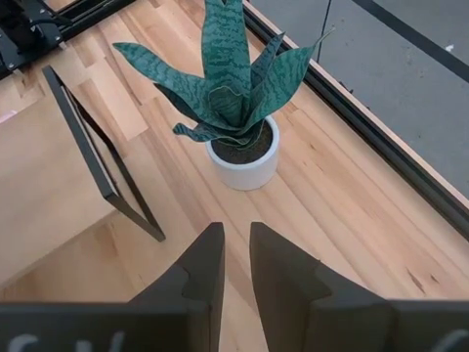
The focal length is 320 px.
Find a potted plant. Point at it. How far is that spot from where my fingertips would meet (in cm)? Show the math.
Where the fingertips would meet: pixel (241, 232), depth ≈ 10.9 cm
Potted plant: pixel (229, 101), depth ≈ 30.8 cm
Forward = object depth - fingertip depth = 30.8 - 10.9 = 19.9 cm
Right of the fingertips ≈ 0.8 cm
Down from the fingertips ≈ -9.3 cm
Total distance = √(forward² + right² + down²) = √(19.9² + 0.8² + (-9.3)²) = 22.0 cm
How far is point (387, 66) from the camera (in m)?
1.529
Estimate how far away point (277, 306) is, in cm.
7.7
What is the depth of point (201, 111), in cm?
33.3
